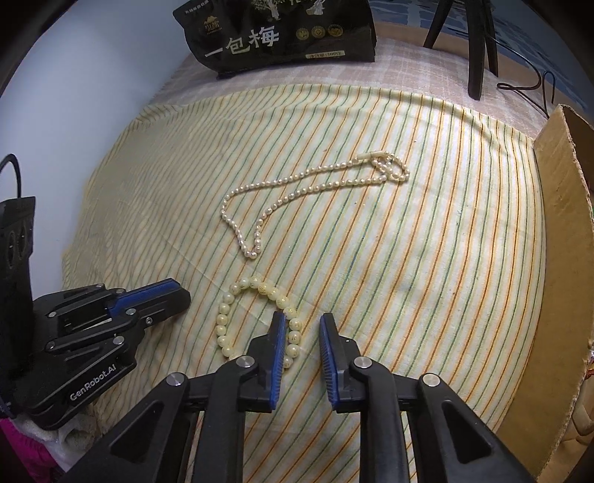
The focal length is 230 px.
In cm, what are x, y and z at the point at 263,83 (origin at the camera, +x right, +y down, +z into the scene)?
(-4.2, -20.2, 20.7)

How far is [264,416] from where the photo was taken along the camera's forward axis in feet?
0.38

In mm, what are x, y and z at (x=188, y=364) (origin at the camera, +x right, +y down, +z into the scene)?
(-81, 78, 141)

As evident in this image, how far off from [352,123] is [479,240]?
0.12 m

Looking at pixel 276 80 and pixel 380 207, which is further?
pixel 276 80

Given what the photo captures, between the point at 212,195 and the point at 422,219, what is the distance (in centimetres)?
15.6

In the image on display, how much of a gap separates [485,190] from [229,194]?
0.619ft

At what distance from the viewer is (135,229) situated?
0.19 m

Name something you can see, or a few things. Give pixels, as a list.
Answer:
- pearl necklace (297, 193)
- bead bracelet (260, 320)
- cardboard box (564, 223)

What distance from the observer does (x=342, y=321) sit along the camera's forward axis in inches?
4.76

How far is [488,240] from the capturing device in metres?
0.11

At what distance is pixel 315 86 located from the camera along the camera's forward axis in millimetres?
176

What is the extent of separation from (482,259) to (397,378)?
93mm

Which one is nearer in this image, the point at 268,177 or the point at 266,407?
the point at 266,407

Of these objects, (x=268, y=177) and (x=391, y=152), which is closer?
(x=391, y=152)

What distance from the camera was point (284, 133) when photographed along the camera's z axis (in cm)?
16.9

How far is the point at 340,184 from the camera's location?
142mm

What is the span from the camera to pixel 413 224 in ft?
0.40
